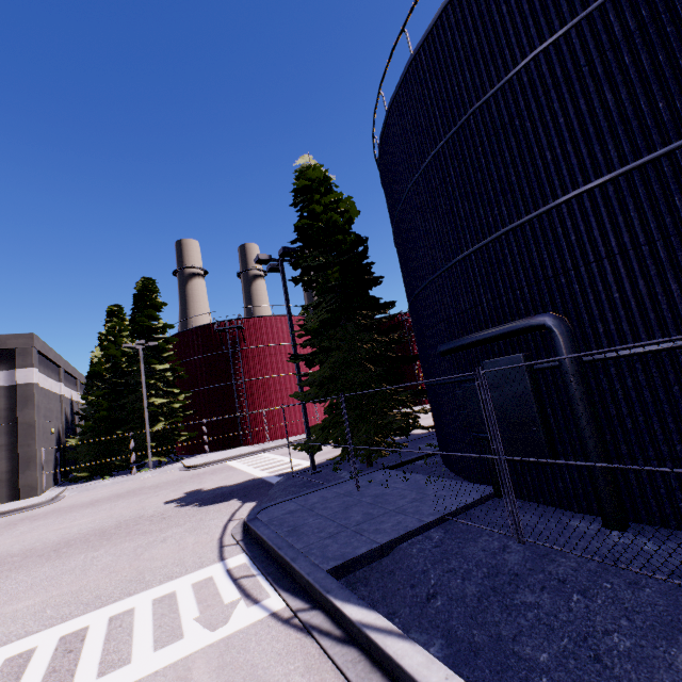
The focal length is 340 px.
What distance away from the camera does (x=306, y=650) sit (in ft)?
14.9

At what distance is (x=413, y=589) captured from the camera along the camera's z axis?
5.57 metres

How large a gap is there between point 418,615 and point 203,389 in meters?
31.4

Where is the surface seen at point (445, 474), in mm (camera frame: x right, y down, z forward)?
(3403, 4336, 11055)

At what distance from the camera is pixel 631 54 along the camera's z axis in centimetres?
584

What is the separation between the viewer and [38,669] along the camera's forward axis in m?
5.14

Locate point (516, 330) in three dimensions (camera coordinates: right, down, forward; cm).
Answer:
(368, -21, 716)

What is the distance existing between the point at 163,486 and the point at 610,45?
77.6ft

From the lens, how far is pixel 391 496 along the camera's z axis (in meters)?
9.44

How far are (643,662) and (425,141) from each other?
10983mm

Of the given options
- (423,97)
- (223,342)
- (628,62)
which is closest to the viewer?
(628,62)

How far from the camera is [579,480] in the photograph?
6.73 m

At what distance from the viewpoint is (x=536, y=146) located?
700 centimetres

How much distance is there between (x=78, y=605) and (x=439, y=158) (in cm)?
1328

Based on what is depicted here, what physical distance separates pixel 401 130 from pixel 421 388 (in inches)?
350

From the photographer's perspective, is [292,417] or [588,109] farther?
[292,417]

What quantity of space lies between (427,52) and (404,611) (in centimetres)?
1273

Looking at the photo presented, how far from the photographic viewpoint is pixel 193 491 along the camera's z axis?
16109mm

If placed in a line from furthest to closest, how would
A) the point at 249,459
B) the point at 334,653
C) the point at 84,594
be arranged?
the point at 249,459 → the point at 84,594 → the point at 334,653

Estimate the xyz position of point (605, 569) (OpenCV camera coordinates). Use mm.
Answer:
(3816, 3294, 4914)

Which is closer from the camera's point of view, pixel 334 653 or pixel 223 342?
pixel 334 653

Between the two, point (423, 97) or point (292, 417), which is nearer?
point (423, 97)

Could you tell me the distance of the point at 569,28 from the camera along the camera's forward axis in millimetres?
6465
